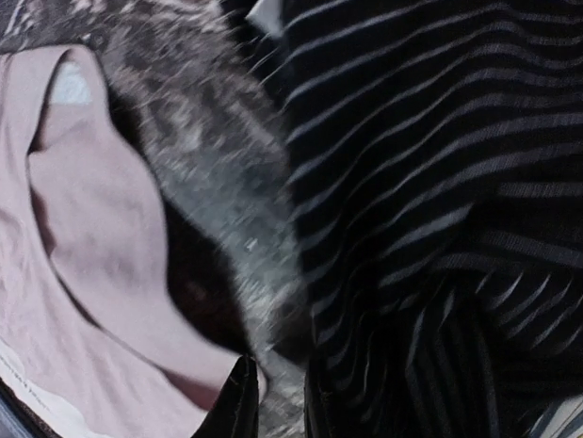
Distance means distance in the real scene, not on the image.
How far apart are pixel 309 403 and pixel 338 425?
1.3cm

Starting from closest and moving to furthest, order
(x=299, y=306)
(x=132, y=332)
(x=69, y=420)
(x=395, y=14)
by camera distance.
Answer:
(x=395, y=14), (x=299, y=306), (x=132, y=332), (x=69, y=420)

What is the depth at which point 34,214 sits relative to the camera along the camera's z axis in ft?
0.416

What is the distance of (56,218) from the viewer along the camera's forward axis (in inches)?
4.79

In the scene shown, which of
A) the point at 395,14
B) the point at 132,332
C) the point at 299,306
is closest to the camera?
the point at 395,14

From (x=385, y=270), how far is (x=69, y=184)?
0.129m

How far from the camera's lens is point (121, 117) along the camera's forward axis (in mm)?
103

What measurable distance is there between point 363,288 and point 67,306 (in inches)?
5.58

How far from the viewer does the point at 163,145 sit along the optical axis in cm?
10.0

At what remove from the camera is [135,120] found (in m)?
0.101

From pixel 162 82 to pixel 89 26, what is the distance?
5.3 centimetres

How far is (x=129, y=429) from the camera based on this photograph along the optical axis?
140 millimetres

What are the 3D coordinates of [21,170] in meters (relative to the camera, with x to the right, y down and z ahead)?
(-0.140, -0.026, 0.125)

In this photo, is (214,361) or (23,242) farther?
(23,242)

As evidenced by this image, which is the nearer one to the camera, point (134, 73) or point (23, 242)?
point (134, 73)

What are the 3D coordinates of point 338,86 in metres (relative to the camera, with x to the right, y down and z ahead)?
(0.013, -0.035, 0.079)

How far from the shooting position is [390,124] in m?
0.082

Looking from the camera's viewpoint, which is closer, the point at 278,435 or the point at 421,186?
the point at 421,186

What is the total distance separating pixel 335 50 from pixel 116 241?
0.103m

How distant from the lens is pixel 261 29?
85 mm

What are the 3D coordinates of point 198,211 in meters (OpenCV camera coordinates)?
(-0.030, -0.002, 0.101)

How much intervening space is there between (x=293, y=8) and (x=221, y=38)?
2.5cm

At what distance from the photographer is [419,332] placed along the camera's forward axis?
0.084 meters
